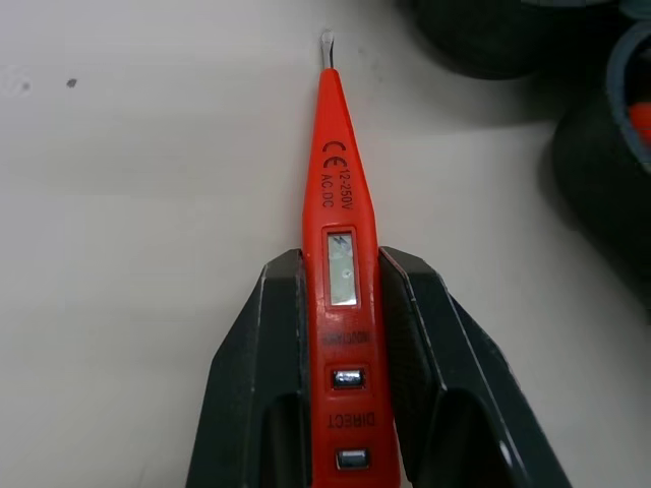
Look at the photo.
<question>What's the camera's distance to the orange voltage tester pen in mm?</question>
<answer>About 93 millimeters</answer>
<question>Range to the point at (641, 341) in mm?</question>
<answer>About 97 millimeters</answer>
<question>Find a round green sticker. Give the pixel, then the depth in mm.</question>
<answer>Not found</answer>
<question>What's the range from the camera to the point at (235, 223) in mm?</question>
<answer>About 106 millimeters</answer>
